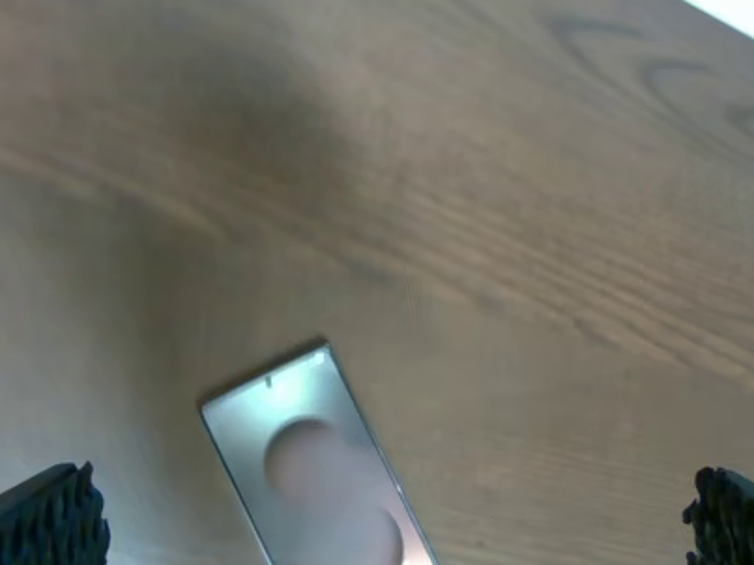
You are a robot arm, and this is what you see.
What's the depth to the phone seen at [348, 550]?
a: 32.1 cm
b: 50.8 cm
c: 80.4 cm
a: 32.1 cm
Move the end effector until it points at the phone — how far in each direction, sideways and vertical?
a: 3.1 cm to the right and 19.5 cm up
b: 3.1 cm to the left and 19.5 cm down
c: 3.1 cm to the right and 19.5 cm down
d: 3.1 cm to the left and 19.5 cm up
b: 3.1 cm to the left and 19.5 cm down
